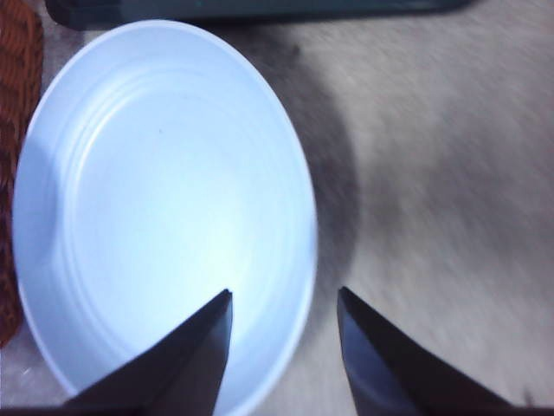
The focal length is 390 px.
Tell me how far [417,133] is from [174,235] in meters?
0.133

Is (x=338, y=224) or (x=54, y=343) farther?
(x=54, y=343)

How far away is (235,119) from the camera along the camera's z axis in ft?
0.638

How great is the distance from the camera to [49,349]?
0.722ft

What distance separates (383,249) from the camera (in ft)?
0.529

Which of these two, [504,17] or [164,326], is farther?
[164,326]

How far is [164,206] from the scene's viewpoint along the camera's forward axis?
0.215 m

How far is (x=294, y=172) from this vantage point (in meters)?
0.178

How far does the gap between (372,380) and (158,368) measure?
0.047 metres

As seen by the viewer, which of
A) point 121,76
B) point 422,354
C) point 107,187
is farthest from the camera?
point 107,187

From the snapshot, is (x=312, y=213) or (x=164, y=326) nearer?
(x=312, y=213)

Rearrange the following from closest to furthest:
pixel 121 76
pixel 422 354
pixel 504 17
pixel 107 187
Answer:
pixel 422 354 < pixel 504 17 < pixel 121 76 < pixel 107 187

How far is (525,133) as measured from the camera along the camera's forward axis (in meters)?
0.139

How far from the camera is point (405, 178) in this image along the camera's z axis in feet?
0.517

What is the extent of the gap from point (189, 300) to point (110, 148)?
102mm

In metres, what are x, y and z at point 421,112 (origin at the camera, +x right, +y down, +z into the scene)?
(0.054, -0.037, 0.155)

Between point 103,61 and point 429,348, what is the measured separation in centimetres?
20.8

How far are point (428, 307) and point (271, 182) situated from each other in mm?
86

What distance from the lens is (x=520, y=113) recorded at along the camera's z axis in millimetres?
140

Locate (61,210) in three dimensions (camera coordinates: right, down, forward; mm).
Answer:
(-136, 2, 241)

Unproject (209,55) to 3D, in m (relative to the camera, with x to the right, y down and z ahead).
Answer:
(-0.034, -0.068, 0.177)

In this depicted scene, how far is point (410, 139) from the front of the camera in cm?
15.7

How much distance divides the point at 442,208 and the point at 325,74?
0.077 meters
